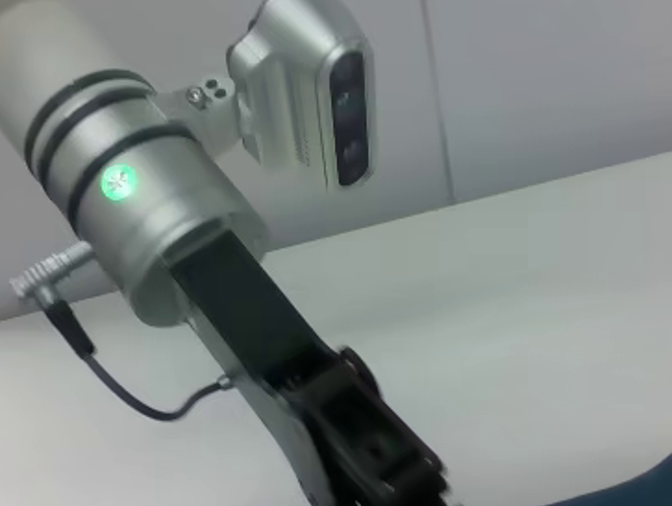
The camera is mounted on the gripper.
I want to know how far the spot at pixel <530, 284> is from the camera. [millimetres]

704 mm.

Depth ordering question: the spot at pixel <423, 125> in front of the spot at pixel <173, 436> relative to the camera? (yes/no)

No.

Depth-wise, which is further back, the spot at pixel <624, 360> or the spot at pixel <613, 219>?

The spot at pixel <613, 219>.

